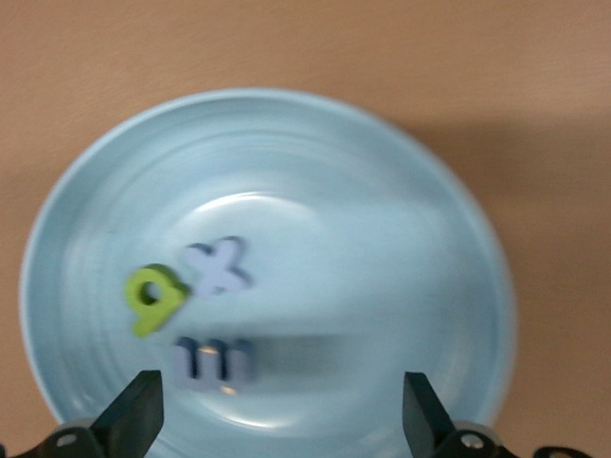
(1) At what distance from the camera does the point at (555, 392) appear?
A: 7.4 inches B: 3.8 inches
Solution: A
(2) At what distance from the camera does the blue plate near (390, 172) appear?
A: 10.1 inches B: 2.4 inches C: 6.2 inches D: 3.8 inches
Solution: C
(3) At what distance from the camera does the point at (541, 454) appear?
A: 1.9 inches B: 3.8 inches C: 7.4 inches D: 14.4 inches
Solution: B
